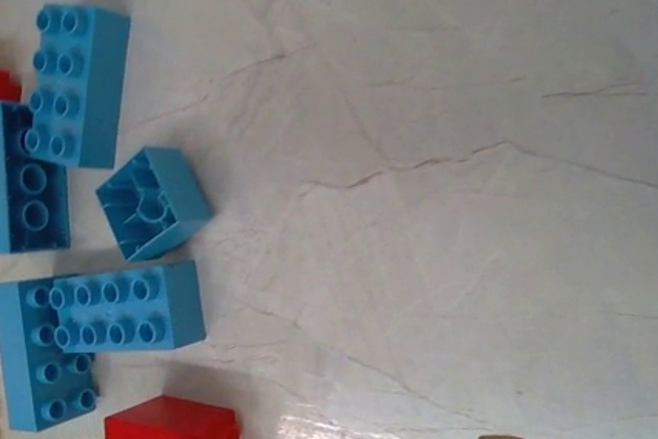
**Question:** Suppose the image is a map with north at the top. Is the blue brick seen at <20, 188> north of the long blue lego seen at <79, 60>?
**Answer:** no

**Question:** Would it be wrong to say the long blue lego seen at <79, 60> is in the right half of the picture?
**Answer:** yes

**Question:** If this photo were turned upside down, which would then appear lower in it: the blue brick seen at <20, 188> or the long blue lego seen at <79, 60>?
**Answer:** the long blue lego

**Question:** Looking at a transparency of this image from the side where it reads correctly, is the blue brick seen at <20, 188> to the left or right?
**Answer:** left

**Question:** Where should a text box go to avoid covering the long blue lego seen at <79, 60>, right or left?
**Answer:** right

